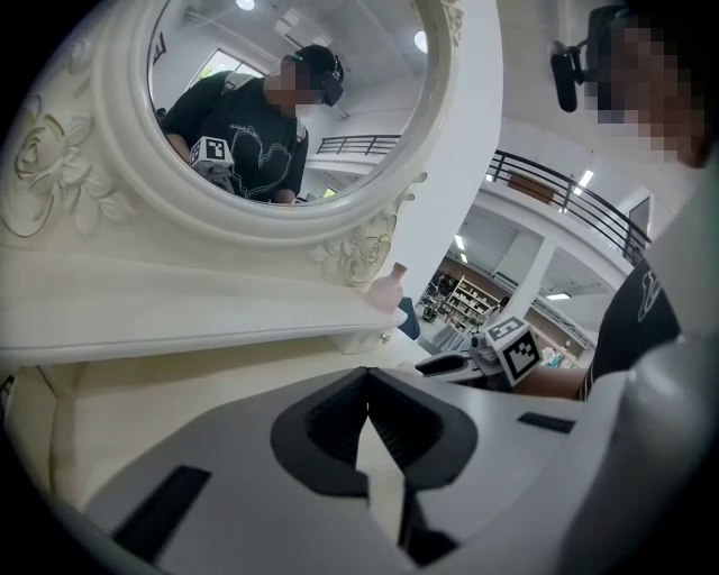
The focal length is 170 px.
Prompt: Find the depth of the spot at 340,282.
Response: It's 14.5 in away.

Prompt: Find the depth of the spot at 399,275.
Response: It's 14.4 in away.

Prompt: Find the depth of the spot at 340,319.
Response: It's 9.6 in away.

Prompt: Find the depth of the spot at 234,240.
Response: It's 6.6 in away.

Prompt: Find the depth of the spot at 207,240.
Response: It's 5.9 in away.

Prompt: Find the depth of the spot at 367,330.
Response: It's 12.1 in away.

